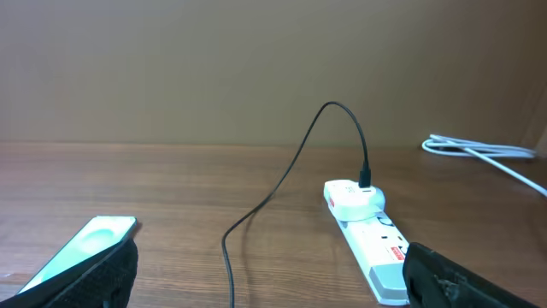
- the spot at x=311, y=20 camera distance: 53.8 centimeters
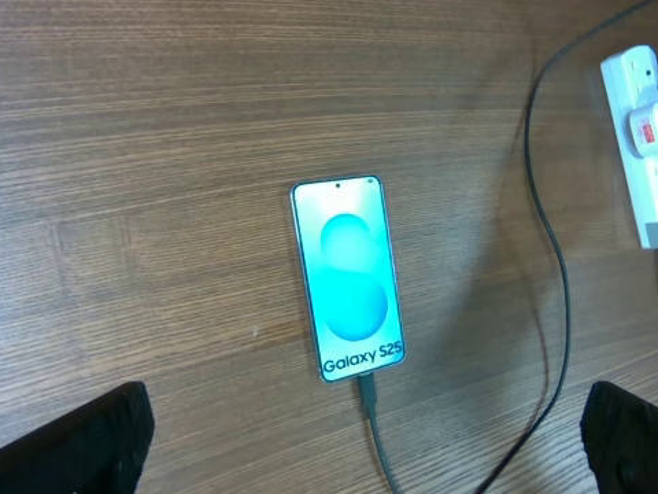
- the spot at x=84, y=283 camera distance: 28.3 centimeters
